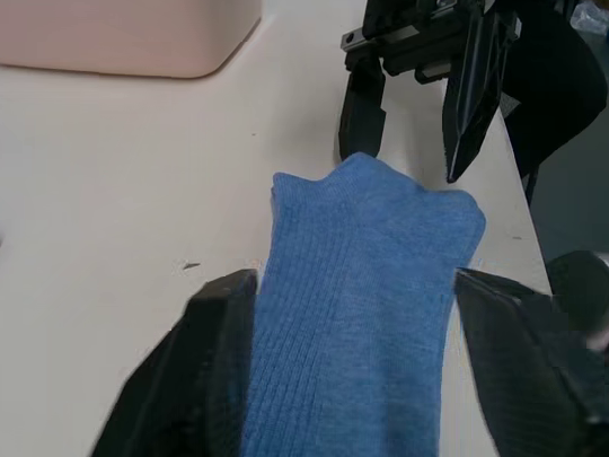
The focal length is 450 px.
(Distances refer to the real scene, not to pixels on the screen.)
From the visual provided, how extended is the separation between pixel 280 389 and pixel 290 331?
25 mm

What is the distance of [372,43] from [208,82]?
145mm

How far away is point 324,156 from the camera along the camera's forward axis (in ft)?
0.874

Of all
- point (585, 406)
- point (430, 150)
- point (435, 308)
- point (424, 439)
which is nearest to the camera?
point (585, 406)

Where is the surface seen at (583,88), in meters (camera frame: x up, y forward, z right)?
(0.269, 0.849, 0.535)

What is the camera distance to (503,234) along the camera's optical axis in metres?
0.217

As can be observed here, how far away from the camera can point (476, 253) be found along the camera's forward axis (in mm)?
208

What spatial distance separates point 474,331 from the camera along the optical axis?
8.7cm

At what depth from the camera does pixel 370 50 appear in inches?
9.72

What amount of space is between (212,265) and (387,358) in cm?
9.1

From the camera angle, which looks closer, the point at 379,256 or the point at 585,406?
the point at 585,406

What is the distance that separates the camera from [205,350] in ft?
0.213

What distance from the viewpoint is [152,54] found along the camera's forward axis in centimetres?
32.1

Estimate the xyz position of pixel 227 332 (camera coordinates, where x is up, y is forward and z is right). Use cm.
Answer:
(-1.6, 7.1, -1.2)

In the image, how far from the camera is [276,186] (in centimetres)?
23.8

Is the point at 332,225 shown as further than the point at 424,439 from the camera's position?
Yes

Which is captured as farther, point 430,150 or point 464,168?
point 430,150

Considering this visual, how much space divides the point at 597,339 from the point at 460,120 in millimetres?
221

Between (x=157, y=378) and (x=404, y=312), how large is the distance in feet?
0.440

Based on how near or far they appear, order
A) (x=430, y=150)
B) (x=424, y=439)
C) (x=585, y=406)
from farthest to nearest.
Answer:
(x=430, y=150)
(x=424, y=439)
(x=585, y=406)

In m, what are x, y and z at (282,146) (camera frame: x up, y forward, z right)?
(0.050, 0.275, -0.014)

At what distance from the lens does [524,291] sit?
0.254 feet

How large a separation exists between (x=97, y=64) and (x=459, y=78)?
10.61 inches
